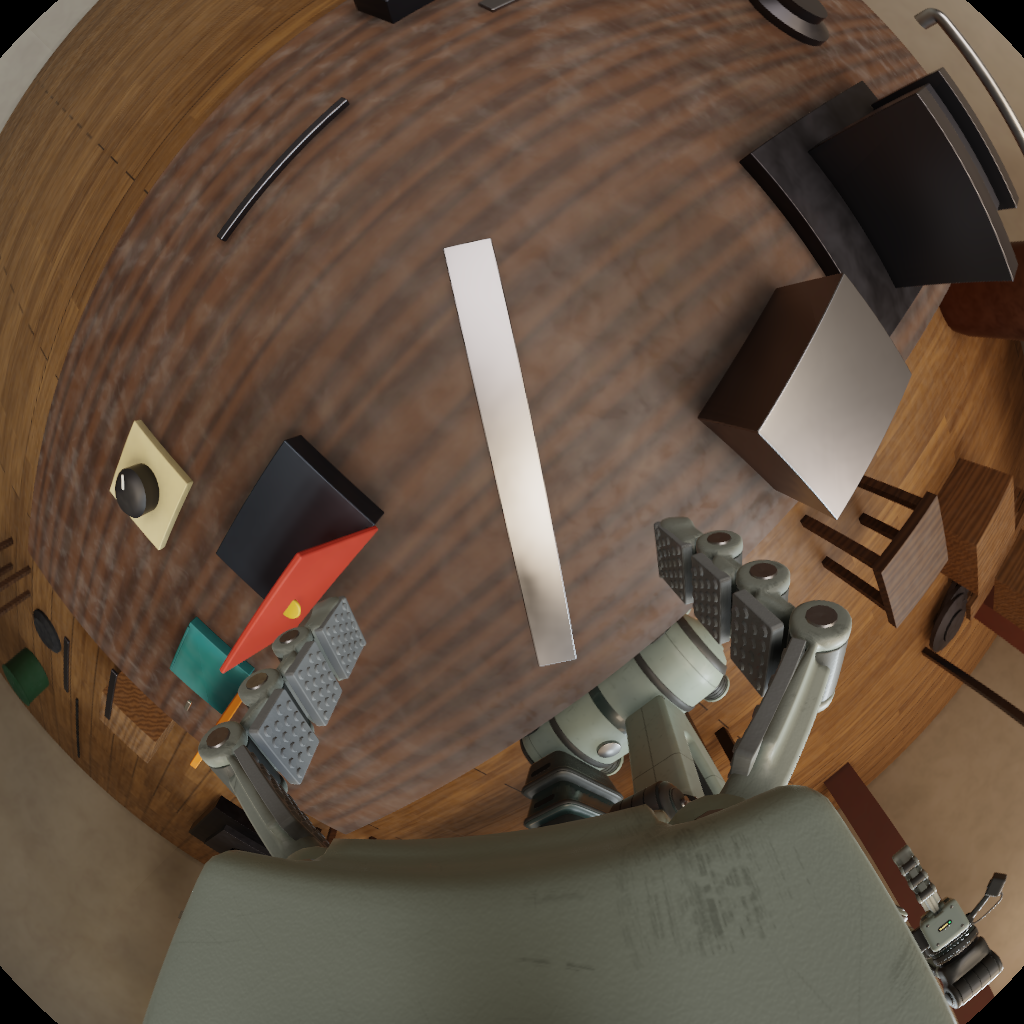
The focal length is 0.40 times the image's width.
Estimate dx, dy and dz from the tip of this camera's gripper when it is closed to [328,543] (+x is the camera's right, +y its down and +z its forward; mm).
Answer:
(-145, -2, 165)

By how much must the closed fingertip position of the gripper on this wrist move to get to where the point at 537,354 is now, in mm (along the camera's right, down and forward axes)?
(29, -185, 245)

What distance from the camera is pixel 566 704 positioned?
0.532 m

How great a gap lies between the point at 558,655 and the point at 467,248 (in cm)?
48.0

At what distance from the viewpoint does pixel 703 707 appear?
1669 mm

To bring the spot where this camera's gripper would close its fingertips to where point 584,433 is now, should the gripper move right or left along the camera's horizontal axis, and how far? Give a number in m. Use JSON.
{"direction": "right", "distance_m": 0.079}

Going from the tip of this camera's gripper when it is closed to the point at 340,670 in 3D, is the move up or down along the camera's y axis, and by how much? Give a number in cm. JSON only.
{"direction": "down", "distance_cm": 2.8}

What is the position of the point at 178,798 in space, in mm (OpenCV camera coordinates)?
(-2755, 2366, 2009)

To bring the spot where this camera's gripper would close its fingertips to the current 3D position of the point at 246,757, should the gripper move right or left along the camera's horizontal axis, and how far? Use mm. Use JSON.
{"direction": "left", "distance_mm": 57}

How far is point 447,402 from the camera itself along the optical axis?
404 mm

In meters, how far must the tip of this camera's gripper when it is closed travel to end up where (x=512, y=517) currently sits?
0.295

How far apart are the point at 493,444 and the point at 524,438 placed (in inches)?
1.26

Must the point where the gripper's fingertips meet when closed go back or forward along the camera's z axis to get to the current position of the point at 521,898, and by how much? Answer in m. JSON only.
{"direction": "back", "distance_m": 0.120}

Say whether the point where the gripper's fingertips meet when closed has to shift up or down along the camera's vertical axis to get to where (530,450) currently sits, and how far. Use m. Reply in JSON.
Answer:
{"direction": "up", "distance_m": 0.091}

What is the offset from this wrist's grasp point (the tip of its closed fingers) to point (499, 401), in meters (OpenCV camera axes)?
(-0.009, -0.138, 0.256)

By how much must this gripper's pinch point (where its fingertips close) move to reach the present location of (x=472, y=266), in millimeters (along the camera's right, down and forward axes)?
(-35, -271, 212)

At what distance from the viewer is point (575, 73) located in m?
0.279

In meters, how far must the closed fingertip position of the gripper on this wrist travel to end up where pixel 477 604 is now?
0.341

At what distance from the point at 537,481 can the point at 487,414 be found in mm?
87

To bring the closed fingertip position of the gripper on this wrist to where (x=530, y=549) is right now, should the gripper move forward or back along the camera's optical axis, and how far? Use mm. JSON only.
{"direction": "forward", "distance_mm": 306}
